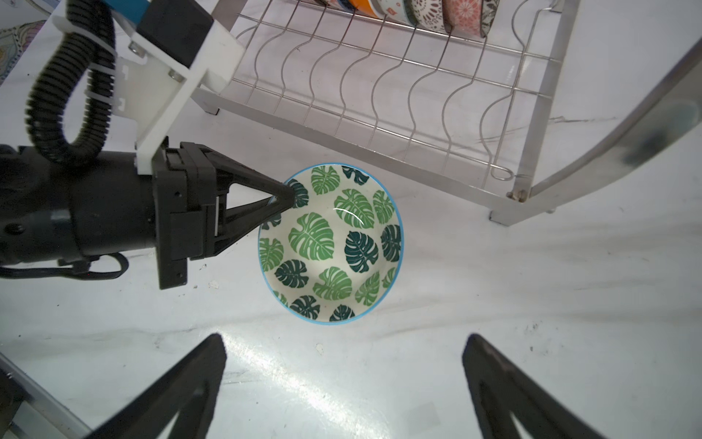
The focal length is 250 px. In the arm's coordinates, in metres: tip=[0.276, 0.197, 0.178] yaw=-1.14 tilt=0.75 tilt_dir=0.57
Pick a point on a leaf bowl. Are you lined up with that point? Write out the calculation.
Leaf bowl: pixel (330, 246)
Going straight down, the gripper lands at: (361, 317)
Offset right in the picture ≈ -0.032 m
Offset up in the picture ≈ 0.058 m
Picture right, in the arm's axes = (cos(yaw), sin(yaw)) = (cos(-1.14), sin(-1.14)) = (0.418, -0.909)
Picture up, in the arm's axes = (-sin(yaw), cos(yaw)) = (0.909, 0.418)
Move = offset right * picture right + offset up * picture up = -0.032 * (0.418, -0.909) + 0.058 * (0.909, 0.418) = (0.039, 0.053) m
Goal = tip + move = (0.276, 0.197) + (0.039, 0.053) = (0.315, 0.250) m
Distance to move = sqrt(0.039^2 + 0.053^2) = 0.066 m
Lined up (within 0.02 m)? 0.066 >= 0.02, so no
